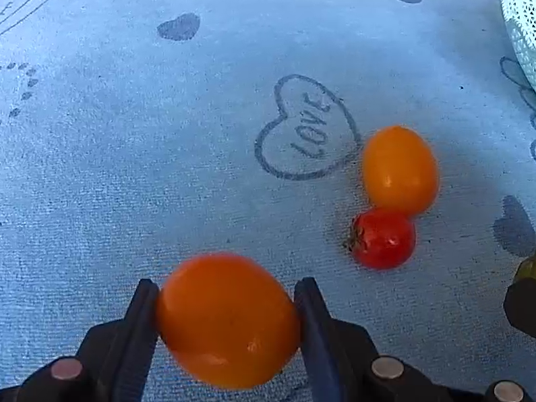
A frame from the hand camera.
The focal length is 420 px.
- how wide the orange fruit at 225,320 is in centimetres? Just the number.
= 4.0
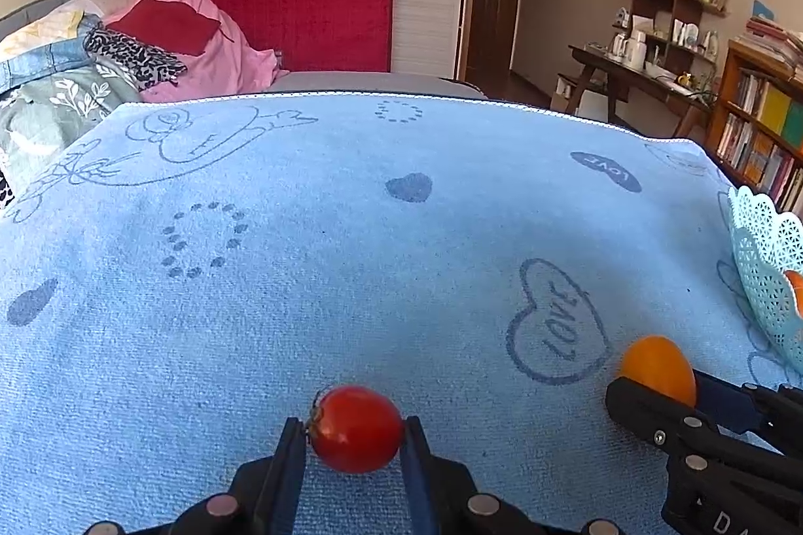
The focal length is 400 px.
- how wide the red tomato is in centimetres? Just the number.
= 2.7
